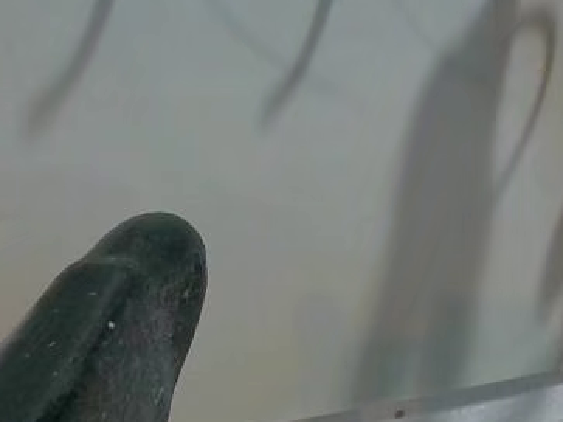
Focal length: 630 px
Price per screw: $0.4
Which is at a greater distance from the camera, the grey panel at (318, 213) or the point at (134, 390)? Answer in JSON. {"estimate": "grey panel at (318, 213)"}
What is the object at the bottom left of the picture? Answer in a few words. A dark gripper finger
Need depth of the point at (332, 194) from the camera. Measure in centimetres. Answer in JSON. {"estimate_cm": 22}
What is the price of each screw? Each screw costs $0.4.
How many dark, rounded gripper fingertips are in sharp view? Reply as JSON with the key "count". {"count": 1}
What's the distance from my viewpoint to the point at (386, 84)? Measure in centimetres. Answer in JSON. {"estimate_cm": 21}
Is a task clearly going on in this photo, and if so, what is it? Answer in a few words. No clear task visible
